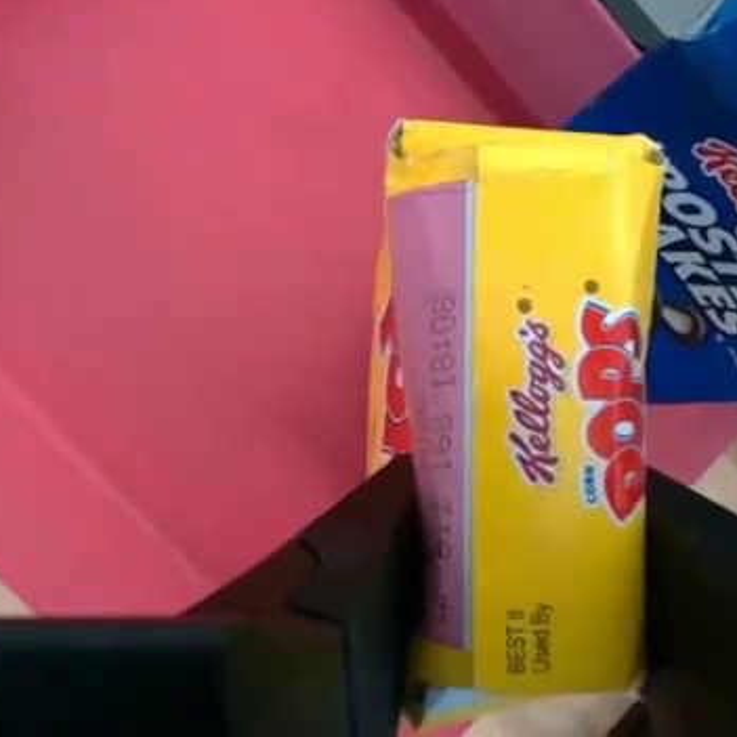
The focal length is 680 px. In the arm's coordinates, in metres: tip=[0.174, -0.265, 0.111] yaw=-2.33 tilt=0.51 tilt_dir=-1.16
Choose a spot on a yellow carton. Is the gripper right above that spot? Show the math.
Yellow carton: pixel (534, 404)
Where the gripper would land: (507, 479)
Error right in the image ≈ -0.007 m (measured in the arm's xy plane; from this camera angle, the point appears right of the landing spot)
Error up in the image ≈ 0.011 m
Image right, in the arm's axes = (cos(yaw), sin(yaw)) = (cos(-2.33), sin(-2.33)) = (-0.688, -0.725)
Image up, in the arm's axes = (-sin(yaw), cos(yaw)) = (0.725, -0.688)
Move = error right × image right + error up × image up = -0.007 × (-0.688, -0.725) + 0.011 × (0.725, -0.688) = (0.013, -0.002) m
Target = tip + move = (0.174, -0.265) + (0.013, -0.002) = (0.187, -0.267) m
Length of the move = √(0.013² + (-0.002)²) = 0.013 m
Lined up (within 0.02 m)? 0.013 < 0.02, so yes
